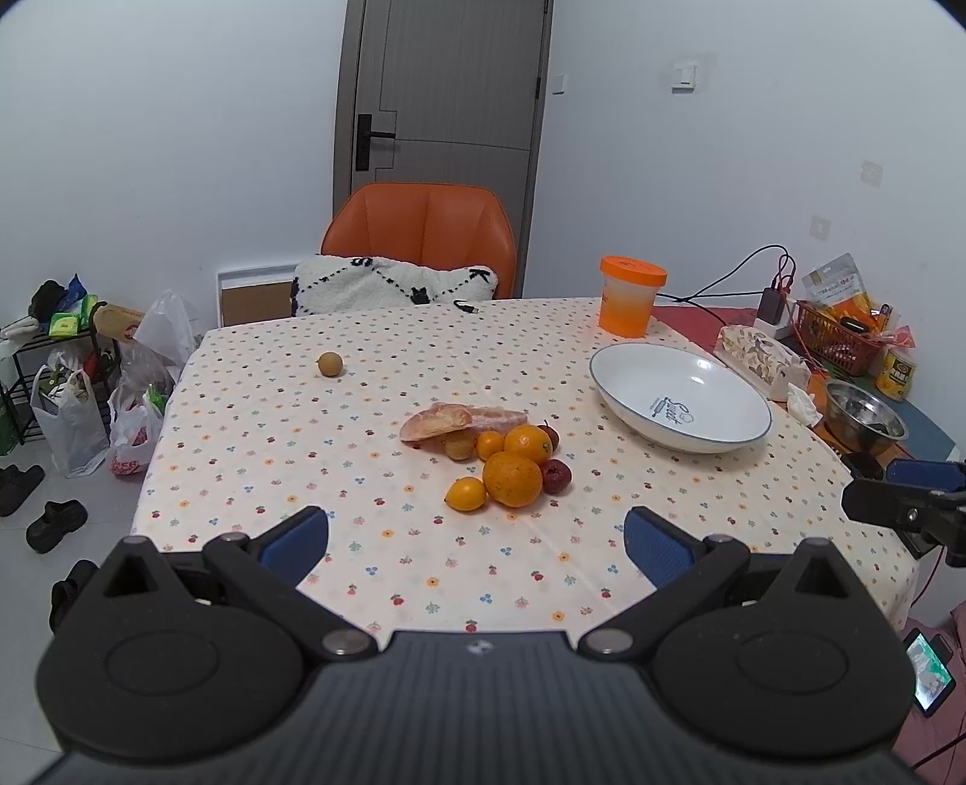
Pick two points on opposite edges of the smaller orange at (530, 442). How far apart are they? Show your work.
Physical span ≈ 3.7 cm
Edge pixels: (507, 433), (552, 451)
Span in the image = √((552 − 507)² + (451 − 433)²) = 48 px
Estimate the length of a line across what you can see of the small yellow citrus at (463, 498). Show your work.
Physical span ≈ 2.8 cm
Edge pixels: (453, 509), (481, 481)
Span in the image = √((481 − 453)² + (509 − 481)²) = 40 px
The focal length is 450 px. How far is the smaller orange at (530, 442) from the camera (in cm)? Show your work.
Depth = focal length × physical span ÷ span in the image = 450 × 3.7 ÷ 48 = 34.7 cm
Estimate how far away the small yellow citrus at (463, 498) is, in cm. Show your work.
Depth = focal length × physical span ÷ span in the image = 450 × 2.8 ÷ 40 = 31.5 cm
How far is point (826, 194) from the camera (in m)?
0.720
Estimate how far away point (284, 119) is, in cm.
133.7
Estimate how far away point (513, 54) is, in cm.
149.8
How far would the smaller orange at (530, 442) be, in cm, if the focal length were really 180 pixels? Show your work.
Depth = focal length × physical span ÷ span in the image = 180 × 3.7 ÷ 48 = 13.9 cm
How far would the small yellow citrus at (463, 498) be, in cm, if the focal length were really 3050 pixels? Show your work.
Depth = focal length × physical span ÷ span in the image = 3050 × 2.8 ÷ 40 = 213.5 cm
